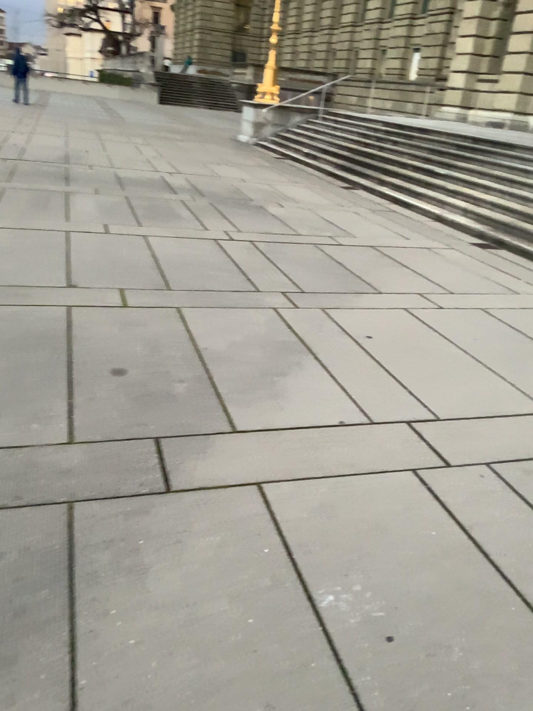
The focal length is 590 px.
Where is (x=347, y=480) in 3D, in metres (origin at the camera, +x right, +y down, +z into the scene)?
(0.35, 0.58, 2.56)

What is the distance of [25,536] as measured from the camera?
201cm

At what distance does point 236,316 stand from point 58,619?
2696 mm

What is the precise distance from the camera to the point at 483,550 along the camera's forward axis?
7.30 feet

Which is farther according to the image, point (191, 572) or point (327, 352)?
point (327, 352)

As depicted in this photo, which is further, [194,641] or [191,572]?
[191,572]

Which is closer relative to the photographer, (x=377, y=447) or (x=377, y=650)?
(x=377, y=650)

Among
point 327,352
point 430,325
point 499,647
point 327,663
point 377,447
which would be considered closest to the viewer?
point 327,663

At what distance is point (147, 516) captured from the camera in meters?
2.18

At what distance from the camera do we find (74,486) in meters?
2.29

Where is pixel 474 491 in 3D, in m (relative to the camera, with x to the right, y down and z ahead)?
(0.91, 0.63, 2.57)

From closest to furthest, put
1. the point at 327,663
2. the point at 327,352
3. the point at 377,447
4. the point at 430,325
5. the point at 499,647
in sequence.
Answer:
the point at 327,663 < the point at 499,647 < the point at 377,447 < the point at 327,352 < the point at 430,325

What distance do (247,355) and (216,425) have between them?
2.77ft

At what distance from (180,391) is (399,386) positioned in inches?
51.3

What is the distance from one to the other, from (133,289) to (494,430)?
2.73 m

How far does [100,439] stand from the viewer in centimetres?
260

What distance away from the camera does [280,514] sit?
229 centimetres

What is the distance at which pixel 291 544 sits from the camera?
84.1 inches

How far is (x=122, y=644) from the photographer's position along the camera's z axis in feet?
5.50

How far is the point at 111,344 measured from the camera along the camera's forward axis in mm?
3529

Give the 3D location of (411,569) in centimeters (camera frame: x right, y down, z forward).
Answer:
(52, 79, 209)

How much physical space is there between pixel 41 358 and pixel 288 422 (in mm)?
1425

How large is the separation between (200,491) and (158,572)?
459mm
